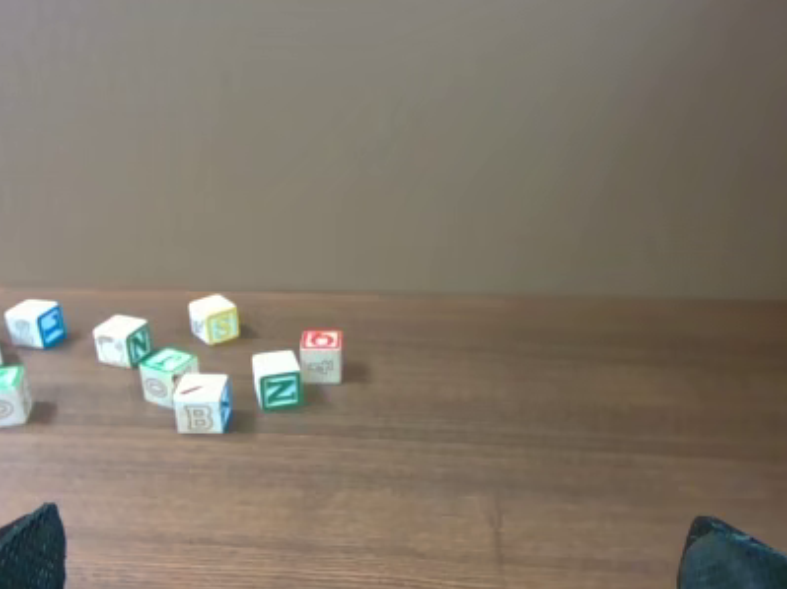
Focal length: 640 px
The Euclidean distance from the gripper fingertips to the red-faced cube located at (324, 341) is 38.7 cm.
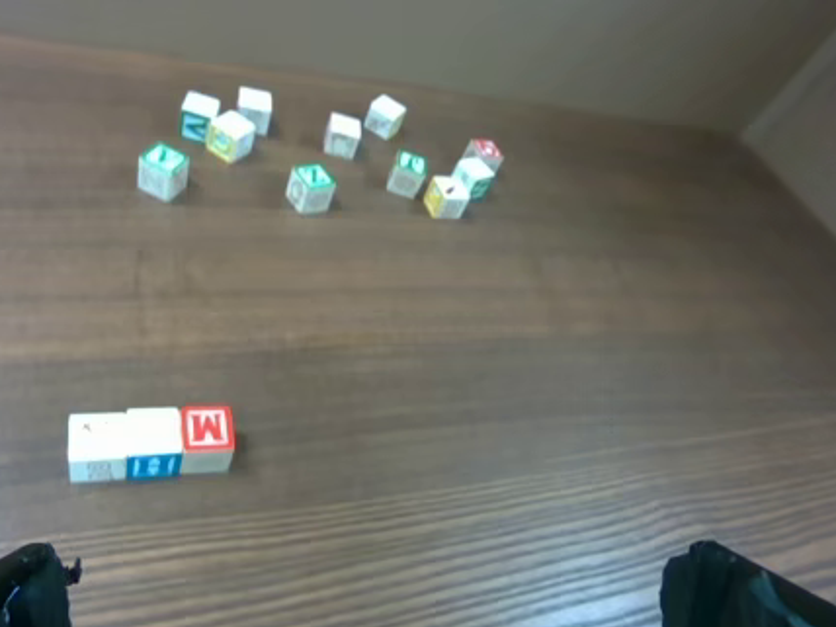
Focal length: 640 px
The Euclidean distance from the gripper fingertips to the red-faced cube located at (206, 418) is 30.3 cm.
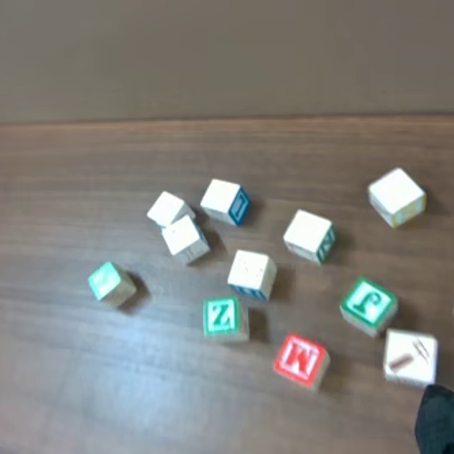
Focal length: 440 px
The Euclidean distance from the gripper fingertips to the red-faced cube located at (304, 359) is 24.3 cm.
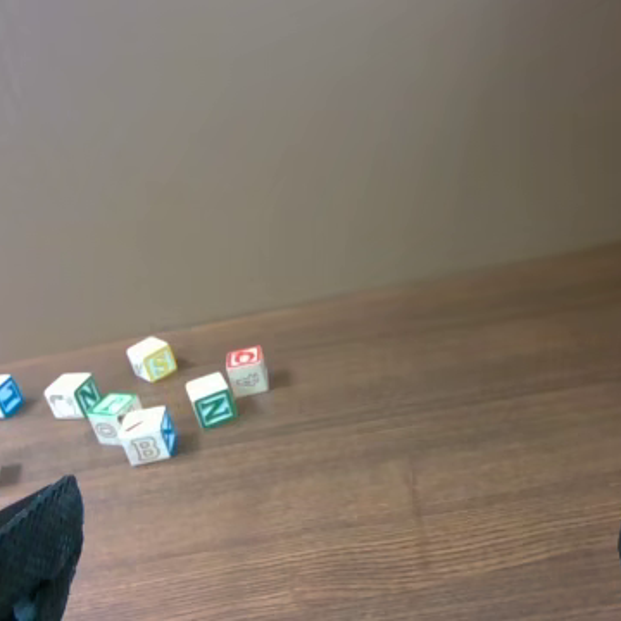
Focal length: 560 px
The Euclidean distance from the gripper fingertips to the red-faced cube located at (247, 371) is 39.0 cm.
